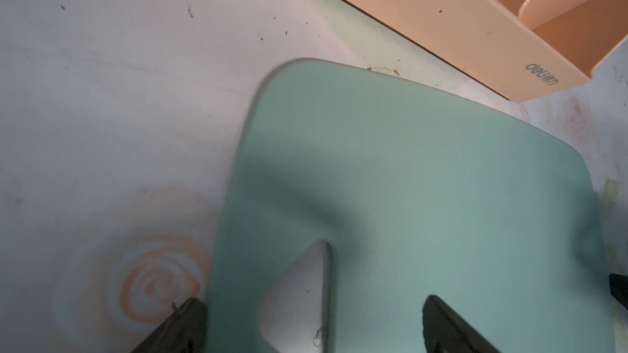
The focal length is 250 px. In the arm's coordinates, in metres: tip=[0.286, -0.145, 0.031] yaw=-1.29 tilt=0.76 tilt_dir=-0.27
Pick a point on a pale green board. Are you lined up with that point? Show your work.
Pale green board: at (447, 199)
Going straight down, the gripper lands at: (294, 286)
Offset right in the picture ≈ 0.101 m
Offset up in the picture ≈ 0.036 m
Picture right, in the arm's axes = (cos(yaw), sin(yaw)) = (cos(-1.29), sin(-1.29)) = (0.277, -0.961)
Picture up, in the arm's axes = (-sin(yaw), cos(yaw)) = (0.961, 0.277)
Move = offset right * picture right + offset up * picture up = 0.101 * (0.277, -0.961) + 0.036 * (0.961, 0.277) = (0.063, -0.087) m
New position = tip + move = (0.286, -0.145) + (0.063, -0.087) = (0.349, -0.232) m
Distance to move = sqrt(0.063^2 + (-0.087)^2) = 0.107 m
Lined up (within 0.02 m)? 0.107 >= 0.02, so no
